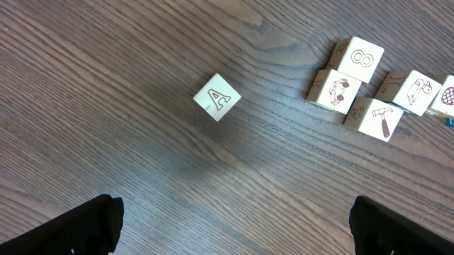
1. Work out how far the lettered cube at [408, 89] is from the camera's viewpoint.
roughly 19.4 cm
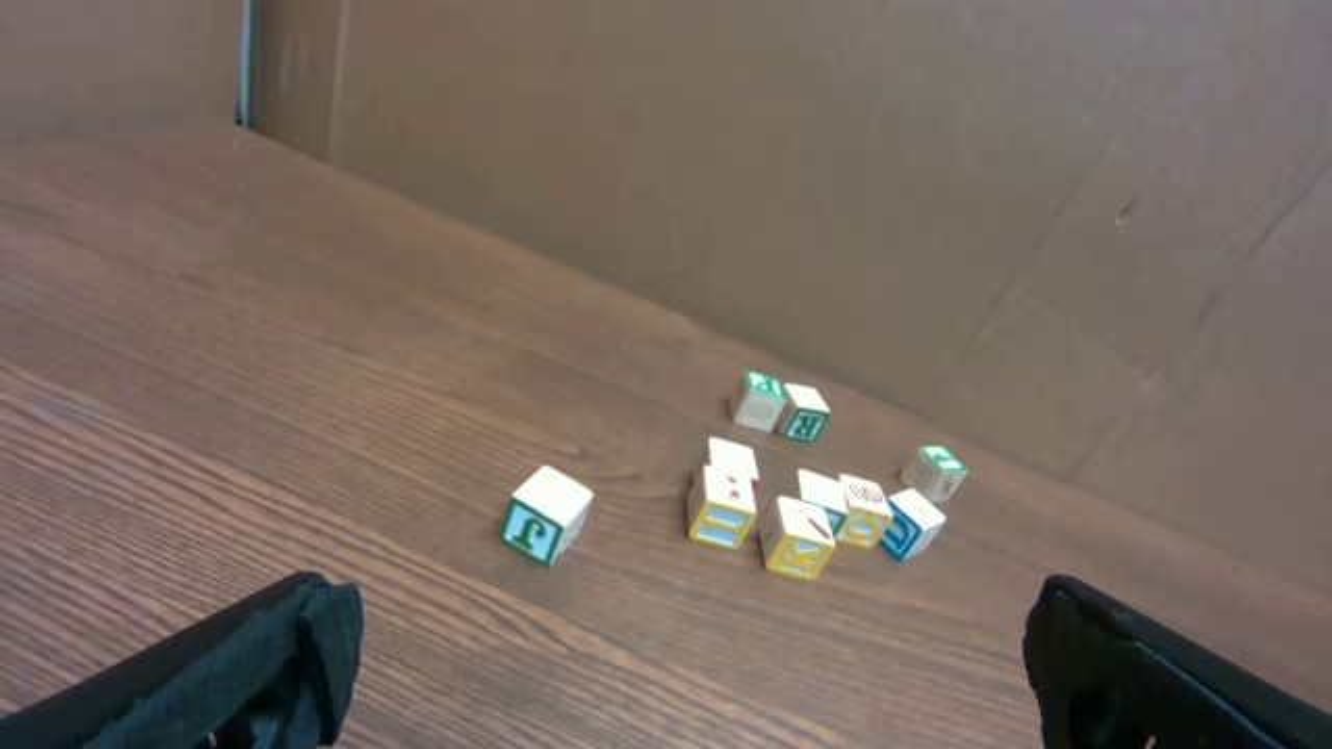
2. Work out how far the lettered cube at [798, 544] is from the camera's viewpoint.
roughly 36.5 cm
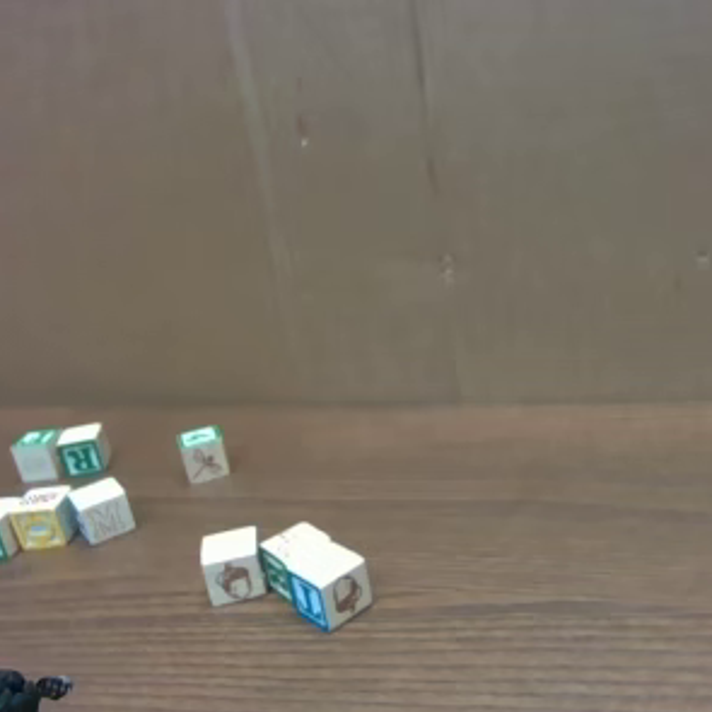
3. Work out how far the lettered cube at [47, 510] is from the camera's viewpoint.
roughly 50.3 cm
